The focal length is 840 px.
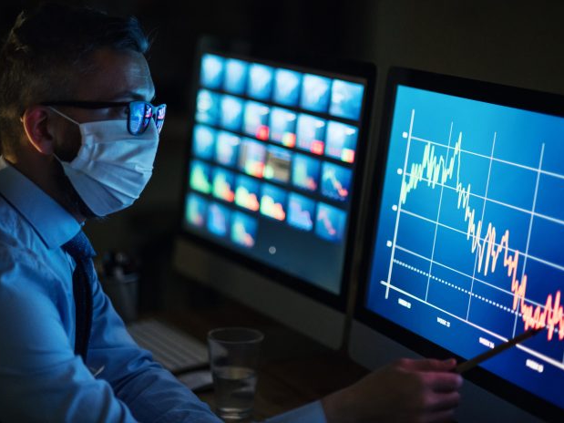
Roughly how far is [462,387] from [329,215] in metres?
0.43

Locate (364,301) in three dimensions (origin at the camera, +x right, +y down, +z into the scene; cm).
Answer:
(14, 15, 141)

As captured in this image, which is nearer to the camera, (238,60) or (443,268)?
(443,268)

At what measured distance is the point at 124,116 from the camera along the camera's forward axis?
48.0 inches

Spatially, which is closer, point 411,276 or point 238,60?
point 411,276

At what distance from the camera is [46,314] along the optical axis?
105 centimetres

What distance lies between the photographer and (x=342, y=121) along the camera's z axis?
4.88 feet

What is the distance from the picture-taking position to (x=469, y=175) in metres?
1.20

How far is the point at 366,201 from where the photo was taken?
148 centimetres

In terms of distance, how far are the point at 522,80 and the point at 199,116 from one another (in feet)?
2.27

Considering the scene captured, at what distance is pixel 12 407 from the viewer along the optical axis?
1.05 meters

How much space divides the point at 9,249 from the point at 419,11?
991 millimetres

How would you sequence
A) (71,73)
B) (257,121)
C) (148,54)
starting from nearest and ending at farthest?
(71,73) < (148,54) < (257,121)

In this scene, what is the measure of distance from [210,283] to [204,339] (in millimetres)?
133

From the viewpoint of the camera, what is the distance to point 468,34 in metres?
1.58

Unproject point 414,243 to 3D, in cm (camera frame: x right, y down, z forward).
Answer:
(21, 5, 130)

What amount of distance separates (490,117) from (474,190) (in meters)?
0.11

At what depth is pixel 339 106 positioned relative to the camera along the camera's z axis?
1.50 metres

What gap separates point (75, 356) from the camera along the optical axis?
1065mm

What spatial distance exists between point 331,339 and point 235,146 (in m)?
0.46

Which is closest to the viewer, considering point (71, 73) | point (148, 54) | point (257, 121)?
point (71, 73)

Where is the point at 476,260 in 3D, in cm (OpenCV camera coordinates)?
(28, 7, 119)
